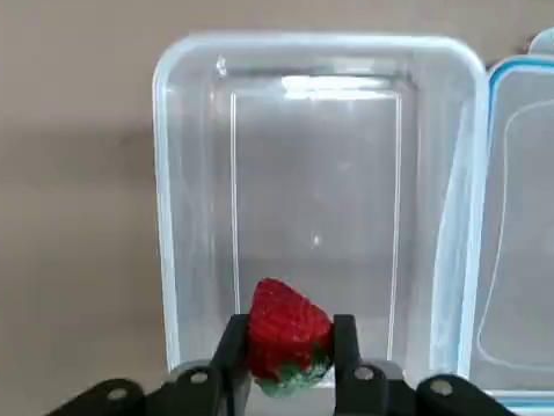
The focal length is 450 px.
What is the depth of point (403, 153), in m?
0.240
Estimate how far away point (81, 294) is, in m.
0.244
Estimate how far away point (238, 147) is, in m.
0.235
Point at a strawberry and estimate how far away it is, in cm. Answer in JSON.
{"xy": [289, 328], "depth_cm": 14.2}
